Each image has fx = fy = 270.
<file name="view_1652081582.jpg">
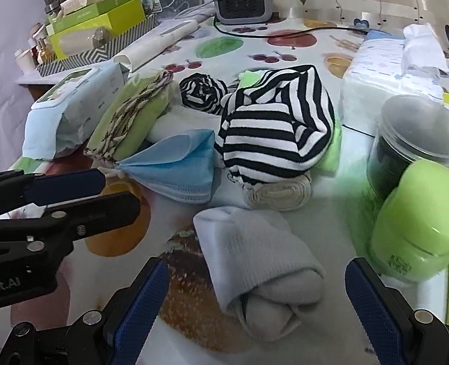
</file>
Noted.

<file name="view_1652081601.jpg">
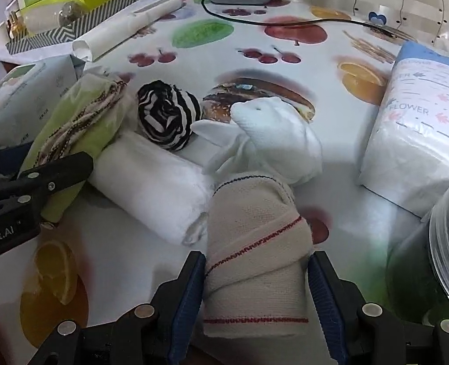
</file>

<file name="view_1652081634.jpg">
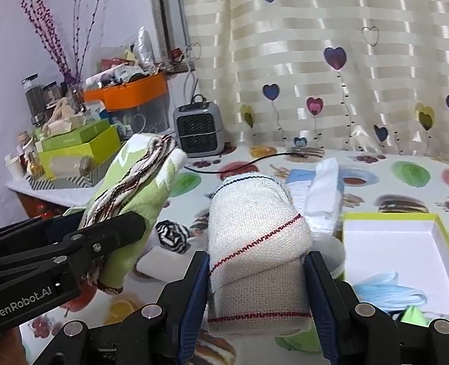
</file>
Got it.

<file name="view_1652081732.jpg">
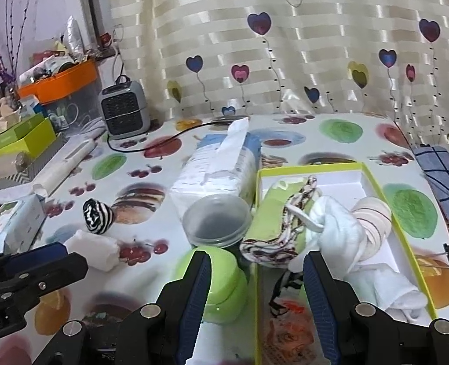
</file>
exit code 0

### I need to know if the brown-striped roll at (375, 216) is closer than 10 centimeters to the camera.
No.

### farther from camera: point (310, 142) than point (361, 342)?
Yes.

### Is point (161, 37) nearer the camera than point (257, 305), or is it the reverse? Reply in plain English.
The nearer one is point (257, 305).

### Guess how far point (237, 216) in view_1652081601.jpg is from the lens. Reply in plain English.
Approximately 12 centimeters.

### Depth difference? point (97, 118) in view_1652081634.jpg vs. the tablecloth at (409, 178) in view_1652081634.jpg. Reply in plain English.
About 37 centimeters.

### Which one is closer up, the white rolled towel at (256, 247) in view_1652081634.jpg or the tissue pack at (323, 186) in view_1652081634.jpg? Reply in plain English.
The white rolled towel is closer.

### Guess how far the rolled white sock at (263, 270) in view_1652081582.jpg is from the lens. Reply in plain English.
Close to 12 centimeters.

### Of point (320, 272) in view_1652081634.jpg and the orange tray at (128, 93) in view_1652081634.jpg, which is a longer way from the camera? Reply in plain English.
Farther: the orange tray at (128, 93) in view_1652081634.jpg

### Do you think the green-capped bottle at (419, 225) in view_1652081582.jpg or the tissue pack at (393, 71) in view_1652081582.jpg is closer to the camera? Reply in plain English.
Going with the green-capped bottle.

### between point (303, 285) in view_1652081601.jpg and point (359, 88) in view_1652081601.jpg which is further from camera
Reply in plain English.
It's point (359, 88) in view_1652081601.jpg.

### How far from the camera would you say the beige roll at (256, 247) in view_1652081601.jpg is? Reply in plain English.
Roughly 11 centimeters from the viewpoint.

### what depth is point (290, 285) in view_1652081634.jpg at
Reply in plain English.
About 10 centimeters from the camera.

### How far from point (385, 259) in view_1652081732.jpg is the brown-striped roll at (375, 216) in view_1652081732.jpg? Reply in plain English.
Approximately 6 centimeters.

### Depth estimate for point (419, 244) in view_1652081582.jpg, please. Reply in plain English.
Roughly 11 centimeters.

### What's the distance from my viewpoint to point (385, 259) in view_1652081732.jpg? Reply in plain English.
24 centimeters from the camera.

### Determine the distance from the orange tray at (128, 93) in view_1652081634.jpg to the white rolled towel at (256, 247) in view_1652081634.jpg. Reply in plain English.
Roughly 80 centimeters.

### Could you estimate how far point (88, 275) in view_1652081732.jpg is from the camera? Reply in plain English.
Roughly 31 centimeters.

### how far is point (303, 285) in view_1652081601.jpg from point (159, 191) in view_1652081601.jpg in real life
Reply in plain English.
9 centimeters

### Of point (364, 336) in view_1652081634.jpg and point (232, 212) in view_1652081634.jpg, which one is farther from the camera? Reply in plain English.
It would be point (232, 212) in view_1652081634.jpg.

